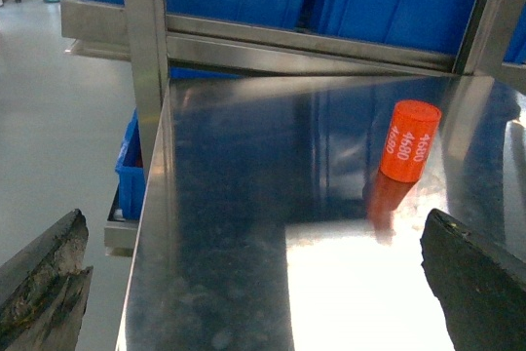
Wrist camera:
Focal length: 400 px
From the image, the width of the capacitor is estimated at 0.045 m.
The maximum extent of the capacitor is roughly 0.093 m.
